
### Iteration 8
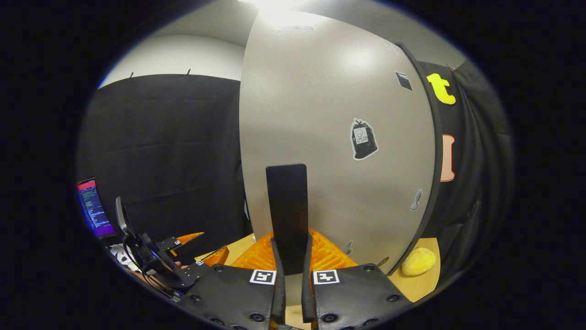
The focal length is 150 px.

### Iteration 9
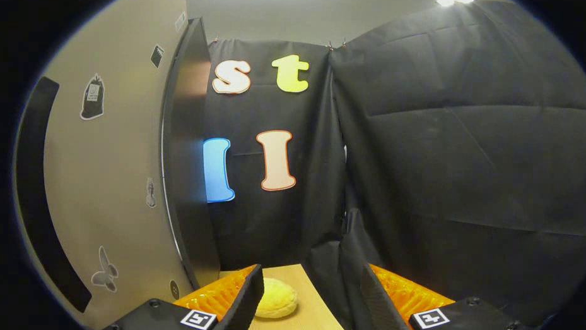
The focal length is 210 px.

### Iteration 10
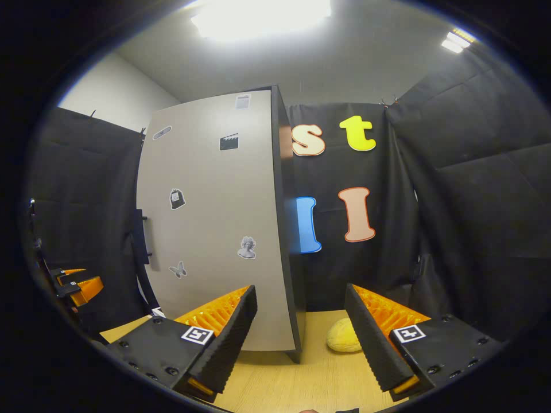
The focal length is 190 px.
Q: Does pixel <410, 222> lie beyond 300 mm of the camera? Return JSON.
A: {"answer": true}
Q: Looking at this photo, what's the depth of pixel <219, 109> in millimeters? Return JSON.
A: {"answer_mm": 394}
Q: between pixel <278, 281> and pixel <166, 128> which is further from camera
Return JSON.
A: {"answer": "pixel <166, 128>"}
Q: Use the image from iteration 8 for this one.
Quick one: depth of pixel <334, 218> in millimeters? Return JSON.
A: {"answer_mm": 148}
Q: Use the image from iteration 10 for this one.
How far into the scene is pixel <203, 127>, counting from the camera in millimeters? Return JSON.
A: {"answer_mm": 395}
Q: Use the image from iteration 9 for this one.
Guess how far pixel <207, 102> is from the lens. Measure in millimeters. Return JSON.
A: {"answer_mm": 788}
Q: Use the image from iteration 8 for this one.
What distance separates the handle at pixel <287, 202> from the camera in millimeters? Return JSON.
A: {"answer_mm": 116}
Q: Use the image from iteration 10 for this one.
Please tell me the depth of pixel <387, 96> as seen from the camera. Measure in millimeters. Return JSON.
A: {"answer_mm": 837}
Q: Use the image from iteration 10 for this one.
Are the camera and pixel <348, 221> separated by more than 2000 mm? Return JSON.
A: {"answer": false}
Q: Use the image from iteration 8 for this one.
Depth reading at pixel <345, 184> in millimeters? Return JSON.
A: {"answer_mm": 143}
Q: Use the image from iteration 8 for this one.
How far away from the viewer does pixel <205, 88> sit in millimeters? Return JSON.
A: {"answer_mm": 661}
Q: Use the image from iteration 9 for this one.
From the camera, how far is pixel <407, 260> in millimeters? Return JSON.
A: {"answer_mm": 543}
